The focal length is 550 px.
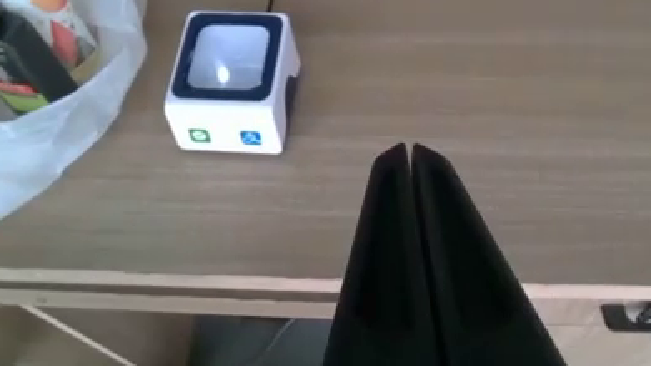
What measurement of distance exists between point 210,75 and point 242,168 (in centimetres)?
8.1

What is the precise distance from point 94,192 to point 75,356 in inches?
26.46

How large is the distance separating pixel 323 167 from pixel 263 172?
5.0 centimetres

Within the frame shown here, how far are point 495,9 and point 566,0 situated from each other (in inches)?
3.00

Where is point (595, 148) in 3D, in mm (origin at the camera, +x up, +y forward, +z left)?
(29, 447, -229)

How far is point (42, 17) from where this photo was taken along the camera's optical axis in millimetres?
492

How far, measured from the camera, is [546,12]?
0.540 m

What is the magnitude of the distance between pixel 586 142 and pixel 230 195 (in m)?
0.305

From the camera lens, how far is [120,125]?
50.2cm

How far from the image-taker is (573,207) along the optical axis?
1.378 feet

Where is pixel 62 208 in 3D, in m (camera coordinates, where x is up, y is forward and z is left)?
(-0.021, 0.458, 0.215)

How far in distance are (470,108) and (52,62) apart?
0.374 metres

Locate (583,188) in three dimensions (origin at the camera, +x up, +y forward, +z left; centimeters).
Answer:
(-0.5, 42.8, -21.0)

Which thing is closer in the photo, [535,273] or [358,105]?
[535,273]

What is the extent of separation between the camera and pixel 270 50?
1.511 feet

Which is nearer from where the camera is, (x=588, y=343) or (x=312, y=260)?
(x=312, y=260)

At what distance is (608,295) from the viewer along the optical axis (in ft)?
1.309

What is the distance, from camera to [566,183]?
0.432 metres

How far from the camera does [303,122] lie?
48.7 cm

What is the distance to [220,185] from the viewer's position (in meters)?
0.457

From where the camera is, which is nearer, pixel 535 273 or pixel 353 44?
pixel 535 273
